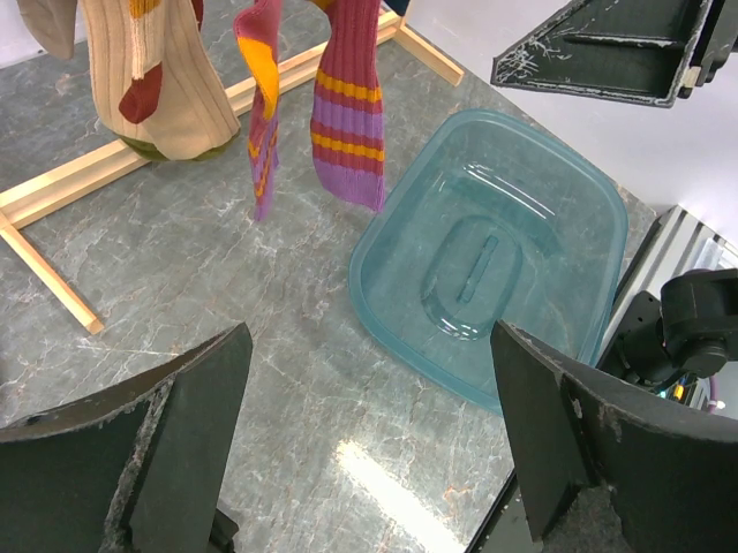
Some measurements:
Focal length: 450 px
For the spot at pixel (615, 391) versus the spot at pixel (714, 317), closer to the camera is the spot at pixel (615, 391).
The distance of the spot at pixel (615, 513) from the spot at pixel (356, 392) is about 37.3 cm.
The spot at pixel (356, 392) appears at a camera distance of 43.4 cm.
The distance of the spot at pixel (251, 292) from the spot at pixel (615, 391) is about 40.6 cm.
